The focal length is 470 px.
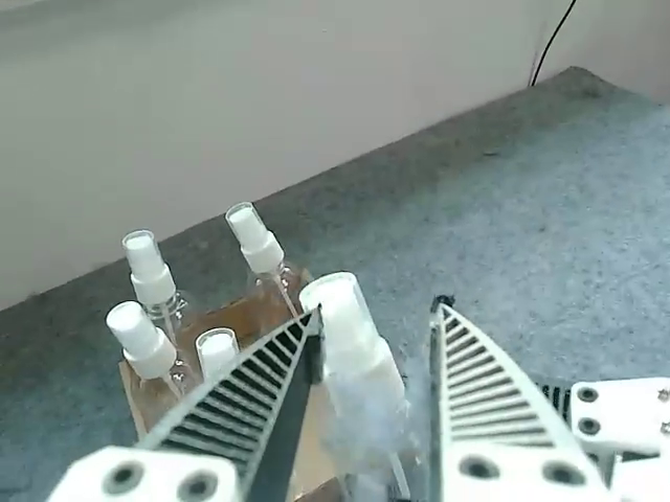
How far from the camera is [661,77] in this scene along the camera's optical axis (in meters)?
0.833

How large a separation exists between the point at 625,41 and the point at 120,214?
0.758 meters

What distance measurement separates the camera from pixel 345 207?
1.655ft

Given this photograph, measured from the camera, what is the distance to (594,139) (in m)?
0.549

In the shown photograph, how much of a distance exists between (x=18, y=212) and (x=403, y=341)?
0.343m

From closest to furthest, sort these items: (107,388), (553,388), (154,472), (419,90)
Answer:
(154,472), (553,388), (107,388), (419,90)

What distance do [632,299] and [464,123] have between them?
310 millimetres

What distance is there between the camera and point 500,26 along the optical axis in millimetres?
580

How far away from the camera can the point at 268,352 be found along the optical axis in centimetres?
11.2

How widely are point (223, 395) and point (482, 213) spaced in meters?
0.421

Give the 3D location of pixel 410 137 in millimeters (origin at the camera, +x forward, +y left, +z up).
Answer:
(593, -96, 142)

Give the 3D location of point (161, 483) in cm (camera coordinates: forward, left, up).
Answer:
(7.2, 2.6, -3.5)

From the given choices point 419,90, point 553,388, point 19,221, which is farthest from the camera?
point 419,90

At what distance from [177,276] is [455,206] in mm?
286

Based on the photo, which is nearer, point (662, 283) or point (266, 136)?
point (662, 283)

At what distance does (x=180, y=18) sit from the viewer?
1.275 ft

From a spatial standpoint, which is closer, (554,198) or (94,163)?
(94,163)

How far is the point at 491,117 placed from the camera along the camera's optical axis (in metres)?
0.610

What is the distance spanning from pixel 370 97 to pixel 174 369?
38.5 cm

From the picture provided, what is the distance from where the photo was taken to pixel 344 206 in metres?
0.506

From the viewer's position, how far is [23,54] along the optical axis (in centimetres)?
34.7

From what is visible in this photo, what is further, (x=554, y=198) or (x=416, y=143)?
(x=416, y=143)

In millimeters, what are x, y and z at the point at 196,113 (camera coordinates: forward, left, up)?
(440, 128, 128)
